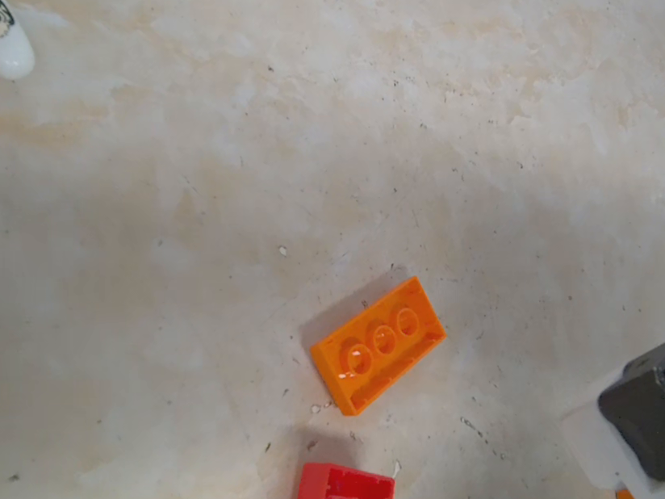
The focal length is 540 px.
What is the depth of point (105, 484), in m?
0.175
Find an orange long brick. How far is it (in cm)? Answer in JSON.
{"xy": [377, 347], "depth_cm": 23.2}
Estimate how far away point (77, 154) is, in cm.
19.3
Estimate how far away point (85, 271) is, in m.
0.186
